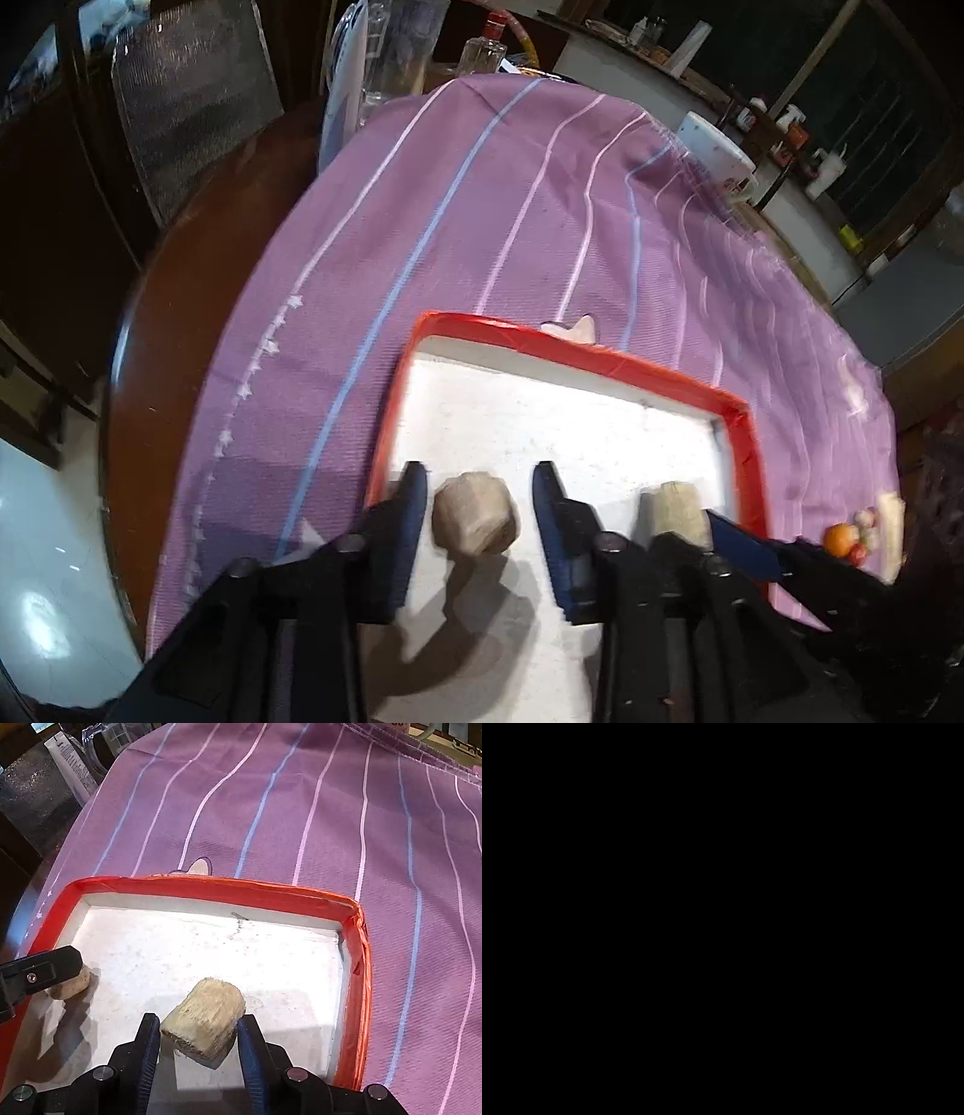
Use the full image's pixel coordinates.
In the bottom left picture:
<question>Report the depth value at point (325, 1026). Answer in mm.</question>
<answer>126 mm</answer>
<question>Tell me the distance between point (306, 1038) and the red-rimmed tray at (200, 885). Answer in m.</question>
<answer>0.101 m</answer>
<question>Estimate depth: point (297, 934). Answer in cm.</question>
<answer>15.7 cm</answer>
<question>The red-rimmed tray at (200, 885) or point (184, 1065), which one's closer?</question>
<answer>point (184, 1065)</answer>
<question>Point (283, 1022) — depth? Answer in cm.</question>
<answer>13.0 cm</answer>
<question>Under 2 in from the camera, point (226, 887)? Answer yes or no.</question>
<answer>no</answer>
